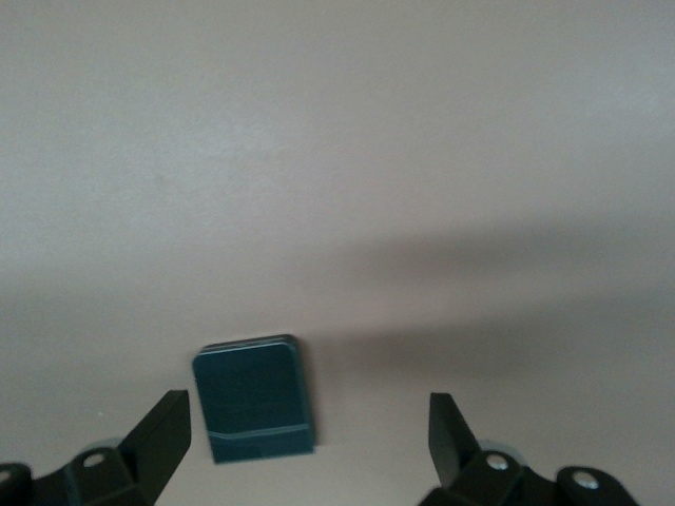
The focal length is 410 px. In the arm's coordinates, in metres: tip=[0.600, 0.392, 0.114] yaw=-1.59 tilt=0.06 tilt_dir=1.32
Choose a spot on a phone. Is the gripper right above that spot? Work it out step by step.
Phone: pixel (252, 400)
Spot straight below the gripper: (333, 324)
Error right in the image ≈ -0.053 m
Error up in the image ≈ -0.047 m
Image right, in the arm's axes = (cos(yaw), sin(yaw)) = (cos(-1.59), sin(-1.59)) = (-0.019, -1.000)
Image up, in the arm's axes = (-sin(yaw), cos(yaw)) = (1.000, -0.019)
Move = error right × image right + error up × image up = -0.053 × (-0.019, -1.000) + (-0.047) × (1.000, -0.019) = (-0.046, 0.054) m
New position = tip + move = (0.600, 0.392) + (-0.046, 0.054) = (0.554, 0.446) m
Length of the move = √((-0.046)² + 0.054²) = 0.071 m
Lined up (within 0.02 m)? 0.071 ≥ 0.02, so no
